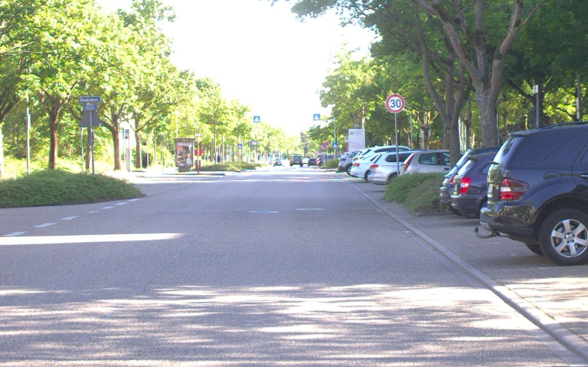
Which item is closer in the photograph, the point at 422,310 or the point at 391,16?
the point at 422,310

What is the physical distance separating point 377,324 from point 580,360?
2380mm

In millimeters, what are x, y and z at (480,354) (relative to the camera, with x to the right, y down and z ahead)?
(1385, 1263, 10237)

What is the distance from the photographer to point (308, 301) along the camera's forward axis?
1372 centimetres

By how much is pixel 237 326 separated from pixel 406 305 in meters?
2.29

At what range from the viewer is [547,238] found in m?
17.3

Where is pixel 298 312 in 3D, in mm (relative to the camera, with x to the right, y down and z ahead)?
(44, 1201, 12887)

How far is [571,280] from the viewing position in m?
15.3

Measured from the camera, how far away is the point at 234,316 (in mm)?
12610

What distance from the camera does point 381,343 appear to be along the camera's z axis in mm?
10843

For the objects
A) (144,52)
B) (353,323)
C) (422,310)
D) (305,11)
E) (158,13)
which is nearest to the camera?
(353,323)

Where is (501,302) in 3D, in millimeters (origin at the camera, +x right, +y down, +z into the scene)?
(2056, 1177, 13680)

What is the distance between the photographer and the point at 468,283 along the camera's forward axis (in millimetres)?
15614

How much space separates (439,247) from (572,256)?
4490 mm

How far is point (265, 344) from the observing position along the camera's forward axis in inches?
425

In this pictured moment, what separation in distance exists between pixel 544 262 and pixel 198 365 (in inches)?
346

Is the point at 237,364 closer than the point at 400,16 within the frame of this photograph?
Yes

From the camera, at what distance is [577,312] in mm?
12397

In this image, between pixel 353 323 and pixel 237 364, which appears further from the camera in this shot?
pixel 353 323

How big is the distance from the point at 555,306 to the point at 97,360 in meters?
4.80

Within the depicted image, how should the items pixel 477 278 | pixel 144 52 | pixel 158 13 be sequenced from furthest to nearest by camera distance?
1. pixel 158 13
2. pixel 144 52
3. pixel 477 278

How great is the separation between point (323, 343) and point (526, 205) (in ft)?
23.0

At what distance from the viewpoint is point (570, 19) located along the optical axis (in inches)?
1652
